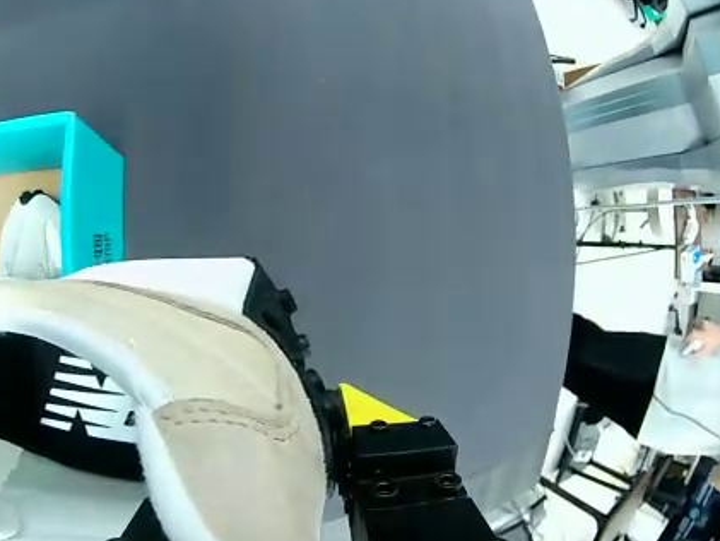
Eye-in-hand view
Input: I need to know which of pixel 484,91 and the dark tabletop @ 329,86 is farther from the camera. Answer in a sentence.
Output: Seen from the camera, of pixel 484,91 and the dark tabletop @ 329,86 the further one is pixel 484,91.
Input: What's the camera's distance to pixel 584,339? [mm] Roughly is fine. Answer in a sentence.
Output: The camera is separated from pixel 584,339 by 1071 millimeters.
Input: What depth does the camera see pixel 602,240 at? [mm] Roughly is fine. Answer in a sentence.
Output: From where the picture was taken, pixel 602,240 is about 1700 millimeters away.
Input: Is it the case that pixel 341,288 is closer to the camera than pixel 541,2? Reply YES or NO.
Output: YES
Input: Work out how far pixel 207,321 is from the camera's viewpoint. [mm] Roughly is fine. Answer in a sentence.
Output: The depth at pixel 207,321 is 82 millimeters.
